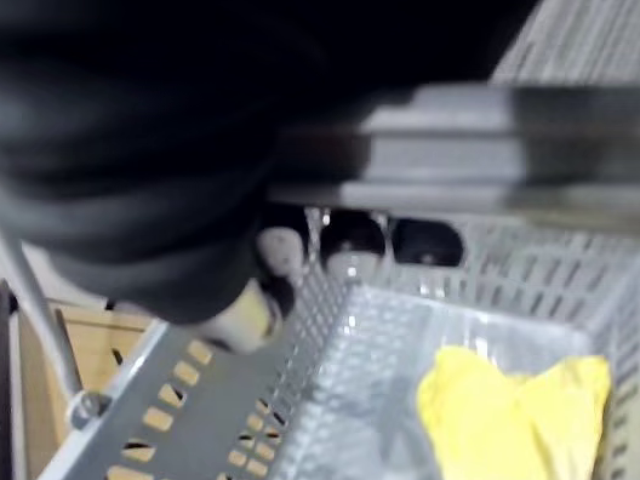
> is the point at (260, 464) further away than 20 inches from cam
No.
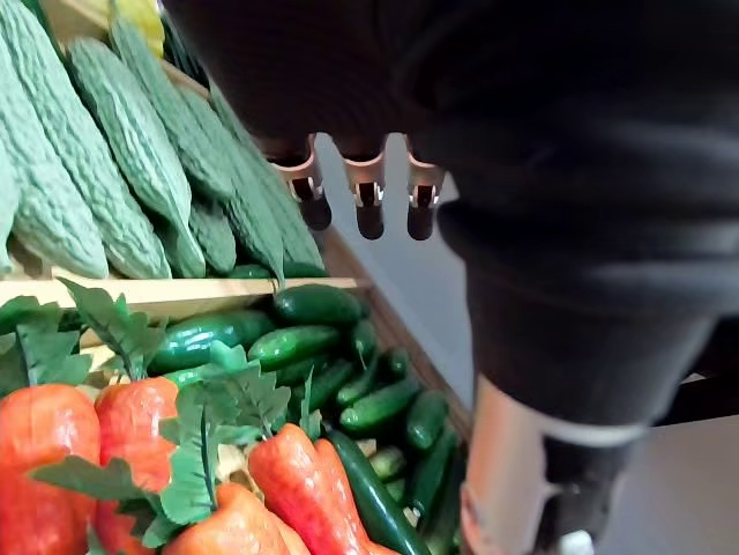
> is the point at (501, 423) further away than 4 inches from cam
No.
